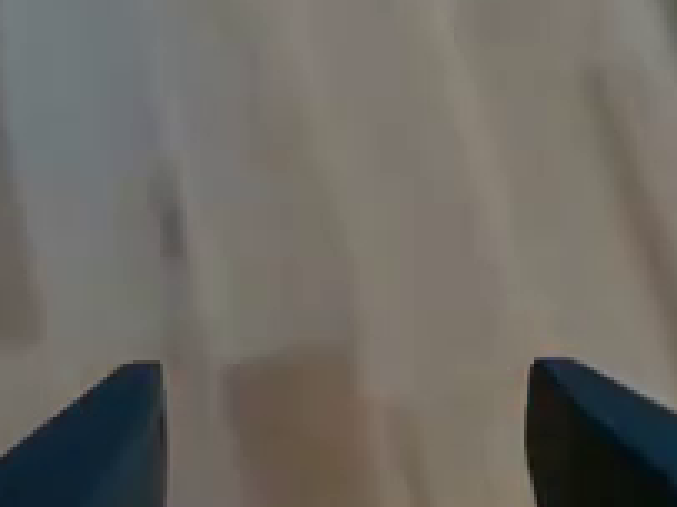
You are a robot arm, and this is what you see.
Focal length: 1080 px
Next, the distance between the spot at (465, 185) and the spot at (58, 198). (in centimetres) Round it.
Around 12 centimetres.
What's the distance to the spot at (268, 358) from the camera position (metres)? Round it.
About 0.30 metres.
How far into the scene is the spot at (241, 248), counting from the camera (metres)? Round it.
The camera is 0.31 metres from the spot at (241, 248).
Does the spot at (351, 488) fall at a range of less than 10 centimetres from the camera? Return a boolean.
false
